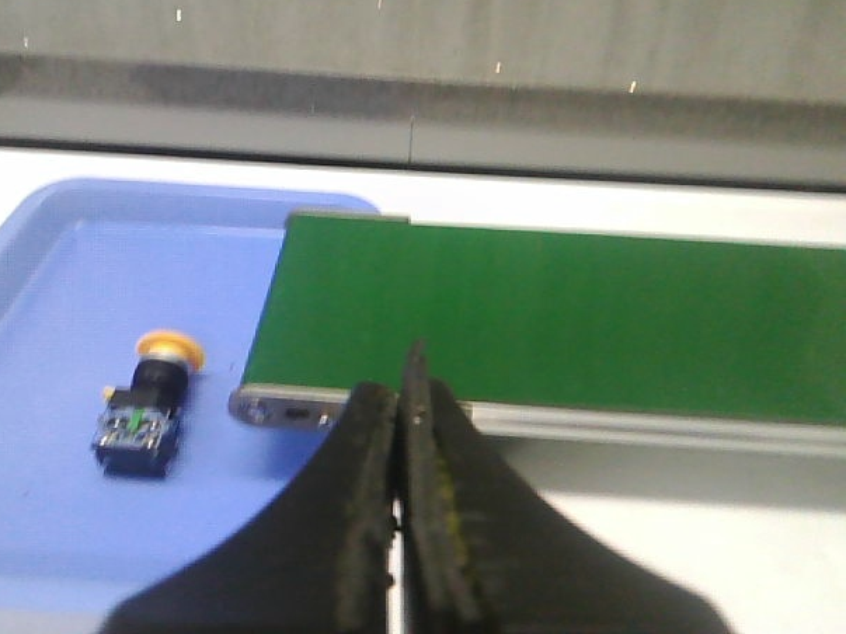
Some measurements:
Measured at the fingertips, my distance to the blue tray at pixel <98, 262> is 43.6 centimeters.
